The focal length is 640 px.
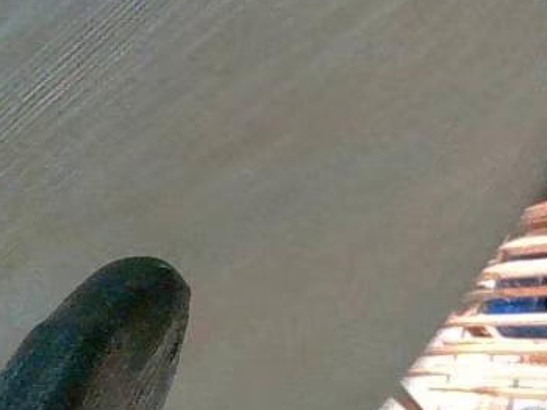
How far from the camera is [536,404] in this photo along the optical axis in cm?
79.4

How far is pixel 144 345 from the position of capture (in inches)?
3.34

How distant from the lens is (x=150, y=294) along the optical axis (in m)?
0.091

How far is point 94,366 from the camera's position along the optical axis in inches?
2.79

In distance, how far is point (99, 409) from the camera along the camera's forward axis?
0.071 metres

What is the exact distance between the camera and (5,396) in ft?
0.217

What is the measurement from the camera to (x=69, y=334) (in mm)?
75
